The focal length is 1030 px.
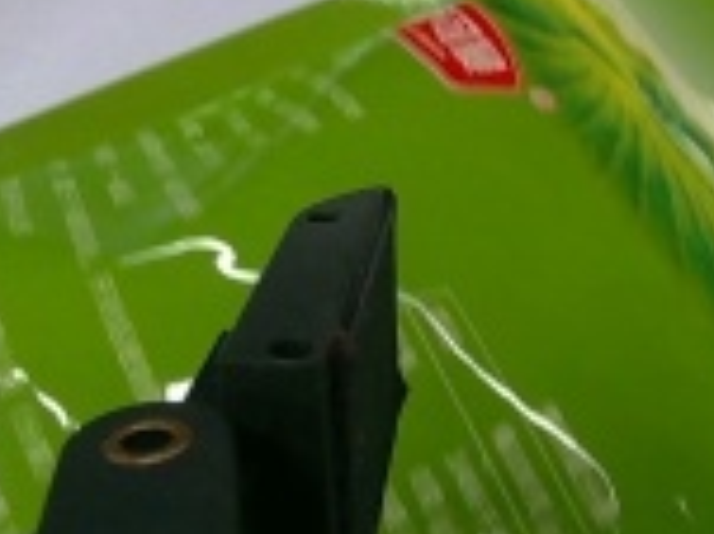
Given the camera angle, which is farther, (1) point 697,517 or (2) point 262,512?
(1) point 697,517

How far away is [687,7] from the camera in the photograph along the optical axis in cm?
19.7

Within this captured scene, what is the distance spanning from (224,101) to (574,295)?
6.9cm

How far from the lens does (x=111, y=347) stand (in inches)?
5.83

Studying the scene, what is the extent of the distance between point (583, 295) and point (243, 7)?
5.06 inches

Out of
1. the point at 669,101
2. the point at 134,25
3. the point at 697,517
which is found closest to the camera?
the point at 697,517

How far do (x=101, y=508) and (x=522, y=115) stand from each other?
0.122 m

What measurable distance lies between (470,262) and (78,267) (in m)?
0.058

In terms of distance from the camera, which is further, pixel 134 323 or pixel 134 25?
pixel 134 25

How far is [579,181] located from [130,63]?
117 mm

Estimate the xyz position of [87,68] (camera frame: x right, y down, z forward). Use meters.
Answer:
(-0.059, -0.044, 0.237)

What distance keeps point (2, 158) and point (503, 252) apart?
0.085 meters

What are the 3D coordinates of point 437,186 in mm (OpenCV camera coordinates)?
(13, -13, 161)

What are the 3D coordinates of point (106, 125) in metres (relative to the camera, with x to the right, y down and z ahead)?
(-0.041, -0.024, 0.179)

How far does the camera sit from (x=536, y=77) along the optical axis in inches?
7.02

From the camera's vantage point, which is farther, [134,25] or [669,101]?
[134,25]

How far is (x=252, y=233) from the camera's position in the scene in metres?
0.159

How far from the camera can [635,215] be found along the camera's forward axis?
16.1 centimetres

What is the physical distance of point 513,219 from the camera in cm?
15.8

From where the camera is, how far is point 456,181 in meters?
0.161

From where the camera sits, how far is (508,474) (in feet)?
0.435

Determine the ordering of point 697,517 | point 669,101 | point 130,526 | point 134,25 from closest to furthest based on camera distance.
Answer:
point 130,526
point 697,517
point 669,101
point 134,25

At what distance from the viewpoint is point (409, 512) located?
0.429 feet
